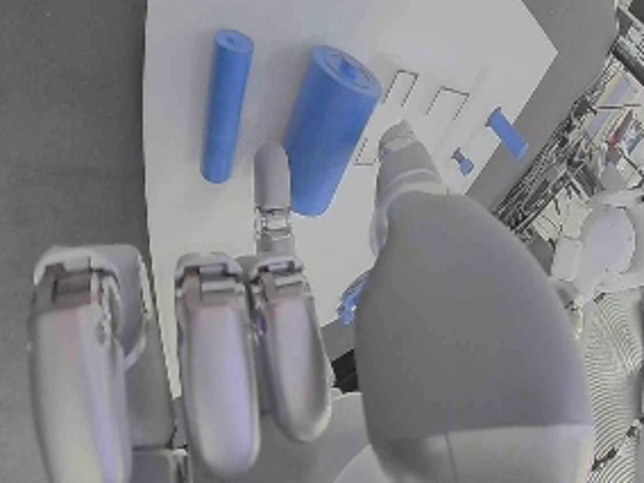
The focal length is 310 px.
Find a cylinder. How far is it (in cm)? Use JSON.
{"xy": [334, 100], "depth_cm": 12.6}
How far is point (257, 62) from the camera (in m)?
0.12
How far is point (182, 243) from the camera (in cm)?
15.8
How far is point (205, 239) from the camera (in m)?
0.17
